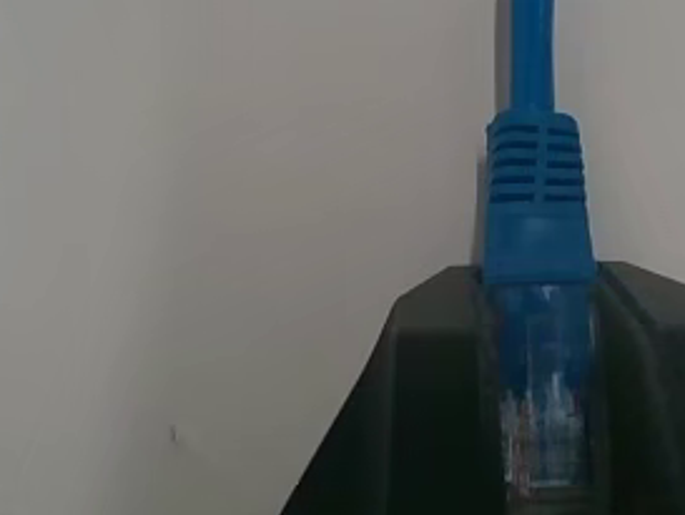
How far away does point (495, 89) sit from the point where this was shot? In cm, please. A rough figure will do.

12 cm from the camera.

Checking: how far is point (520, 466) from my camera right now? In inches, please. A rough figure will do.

Maybe 3 in.

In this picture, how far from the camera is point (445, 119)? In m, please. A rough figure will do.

About 0.12 m.

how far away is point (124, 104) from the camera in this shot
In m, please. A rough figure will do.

0.13 m, roughly.

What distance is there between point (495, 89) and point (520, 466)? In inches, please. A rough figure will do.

2 in

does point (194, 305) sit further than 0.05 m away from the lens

yep

